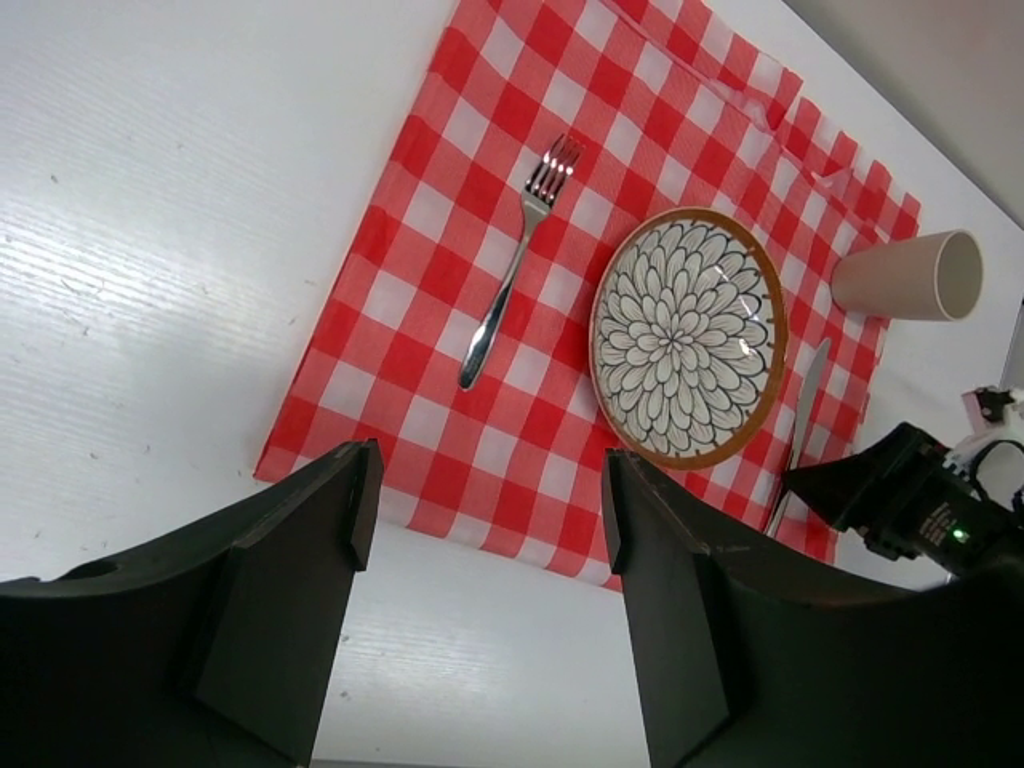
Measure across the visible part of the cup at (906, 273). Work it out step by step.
Physical size ~ 6.8 cm
Opposite edges: (902, 243), (913, 319)
Size in the image = sqrt((913 - 902)**2 + (319 - 243)**2) = 77 px
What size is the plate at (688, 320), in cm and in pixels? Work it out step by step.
Physical size ~ 20.3 cm
Opposite edges: (688, 208), (688, 468)
Size in the image = 468 - 208 = 260 px
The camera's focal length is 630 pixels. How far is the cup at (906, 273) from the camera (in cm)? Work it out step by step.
Depth = focal length * physical size / size in the image = 630 * 6.8 / 77 = 55.6 cm
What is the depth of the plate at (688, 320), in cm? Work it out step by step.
Depth = focal length * physical size / size in the image = 630 * 20.3 / 260 = 49.2 cm
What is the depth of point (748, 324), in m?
0.541
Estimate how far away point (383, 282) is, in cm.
40.5
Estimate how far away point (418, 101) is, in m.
0.404
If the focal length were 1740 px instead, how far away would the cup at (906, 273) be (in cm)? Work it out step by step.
Depth = focal length * physical size / size in the image = 1740 * 6.8 / 77 = 153.7 cm
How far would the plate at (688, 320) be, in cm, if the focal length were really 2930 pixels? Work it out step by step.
Depth = focal length * physical size / size in the image = 2930 * 20.3 / 260 = 228.8 cm
